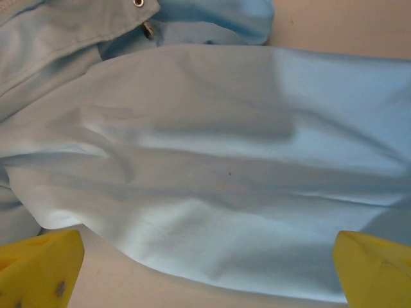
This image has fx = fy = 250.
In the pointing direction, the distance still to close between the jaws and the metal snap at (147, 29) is 23.7 cm.
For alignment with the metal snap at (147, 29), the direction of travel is left.
